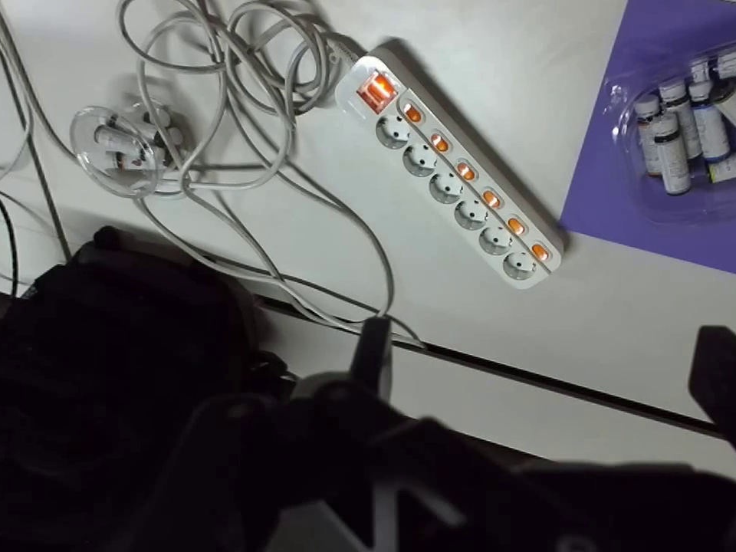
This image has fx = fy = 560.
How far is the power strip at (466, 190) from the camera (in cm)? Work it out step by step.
Actual size ≈ 31.3 cm
Edge pixels: (353, 65), (545, 277)
Apparent size = √((545 − 353)² + (277 − 65)²) = 286 px
Depth = focal length × actual size ÷ apparent size = 560 × 31.3 ÷ 286 = 61.3 cm
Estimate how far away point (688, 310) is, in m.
0.68
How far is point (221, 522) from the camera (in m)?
0.08
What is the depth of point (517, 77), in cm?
57.7
